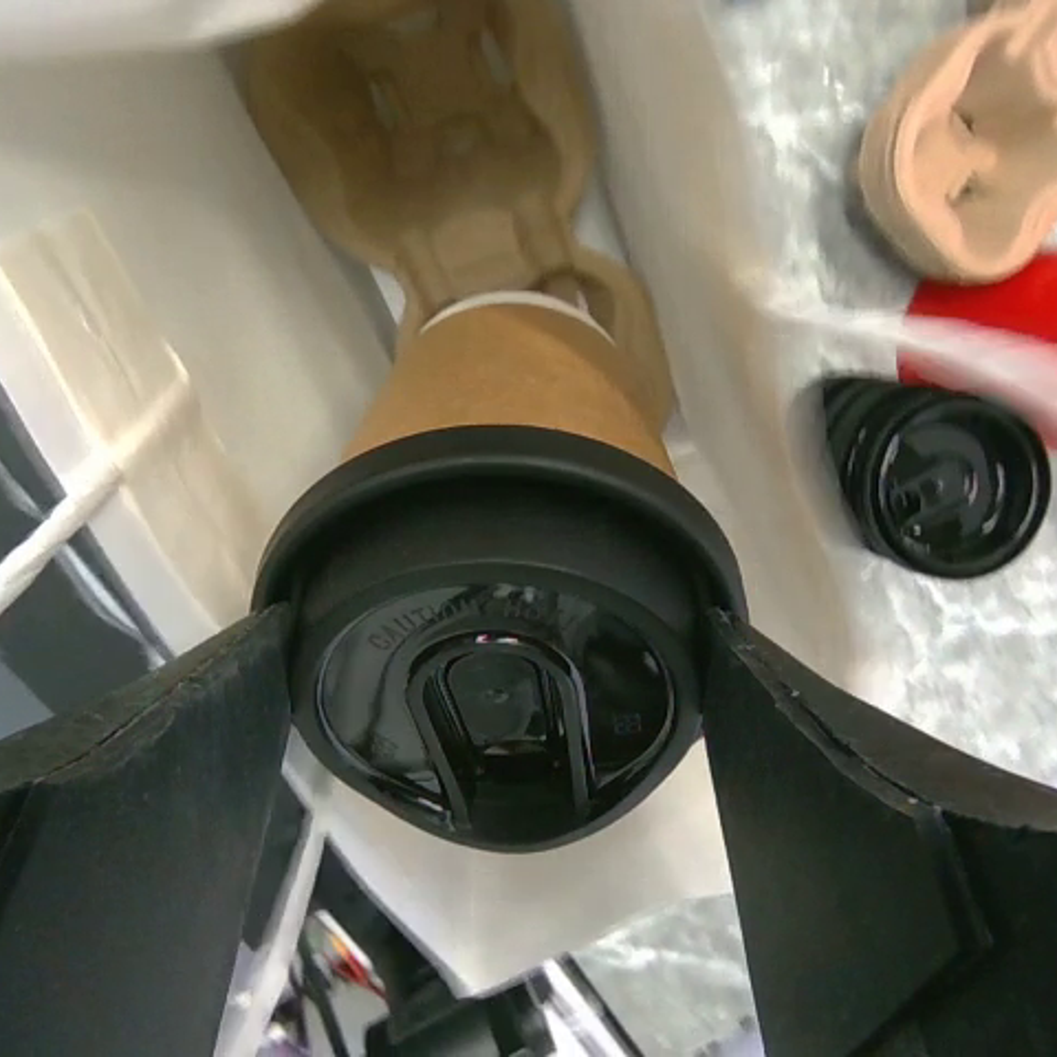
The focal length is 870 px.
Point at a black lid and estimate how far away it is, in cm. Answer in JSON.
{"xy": [941, 472], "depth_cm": 41.4}
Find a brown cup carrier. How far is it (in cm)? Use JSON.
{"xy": [981, 144], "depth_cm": 44.7}
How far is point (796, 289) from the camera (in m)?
0.466
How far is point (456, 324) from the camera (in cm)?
19.7
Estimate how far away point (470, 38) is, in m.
0.268
